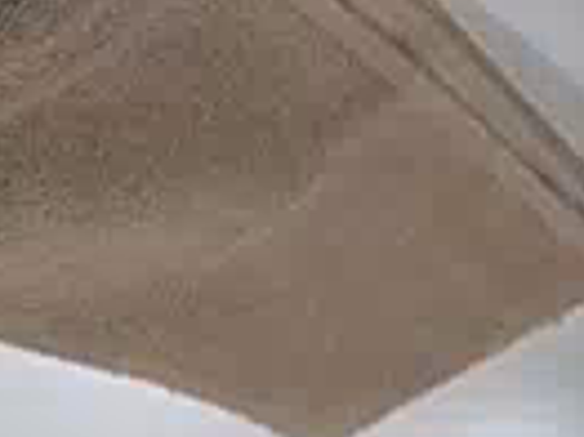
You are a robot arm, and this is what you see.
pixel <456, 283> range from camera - 0.402 meters.
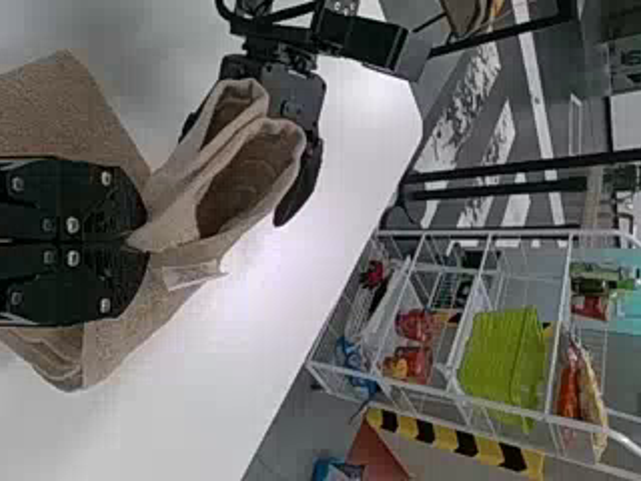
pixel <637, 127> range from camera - 8.567 meters.
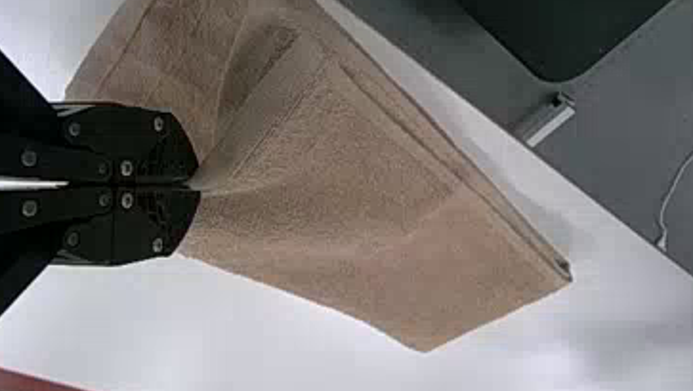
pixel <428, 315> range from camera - 0.428 meters.
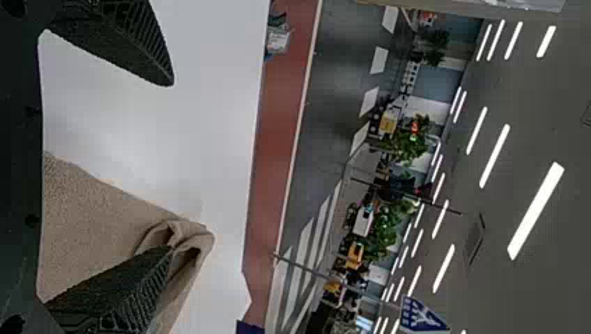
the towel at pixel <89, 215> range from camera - 0.262 meters.
